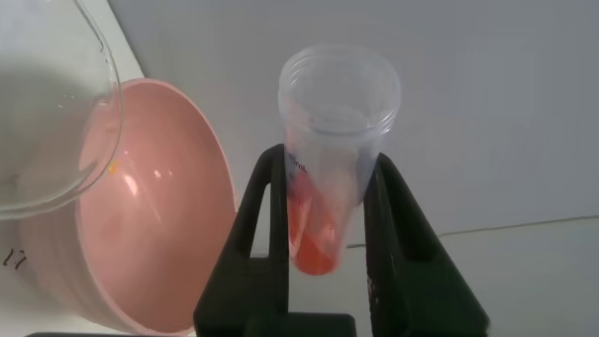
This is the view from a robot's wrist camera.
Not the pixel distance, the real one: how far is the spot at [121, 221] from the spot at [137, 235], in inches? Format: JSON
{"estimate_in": 0.6}

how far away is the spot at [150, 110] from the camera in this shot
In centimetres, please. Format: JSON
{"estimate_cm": 21.2}

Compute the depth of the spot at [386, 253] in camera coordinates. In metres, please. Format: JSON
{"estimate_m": 0.082}

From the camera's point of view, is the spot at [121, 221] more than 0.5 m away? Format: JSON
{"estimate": false}

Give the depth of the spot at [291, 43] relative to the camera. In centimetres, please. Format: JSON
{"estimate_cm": 27.1}

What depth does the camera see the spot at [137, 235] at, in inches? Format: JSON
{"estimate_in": 9.1}

